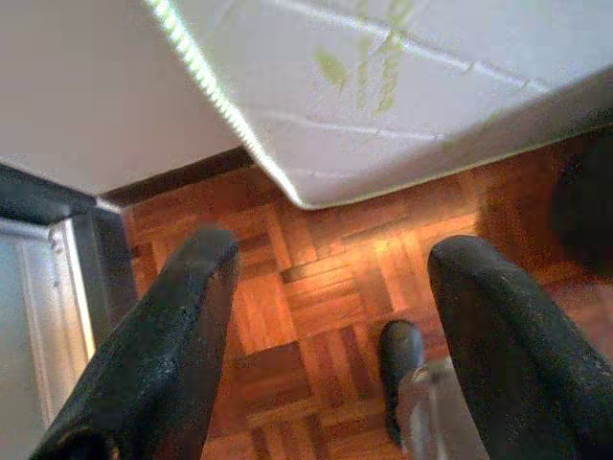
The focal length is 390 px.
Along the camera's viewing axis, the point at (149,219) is 74.3 cm out.
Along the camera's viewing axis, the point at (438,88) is 33.1 cm out.
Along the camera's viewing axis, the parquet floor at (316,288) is 67.8 cm out.
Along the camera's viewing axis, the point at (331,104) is 30.2 cm out.
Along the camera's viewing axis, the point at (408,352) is 61.4 cm out.
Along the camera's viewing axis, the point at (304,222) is 69.4 cm out.
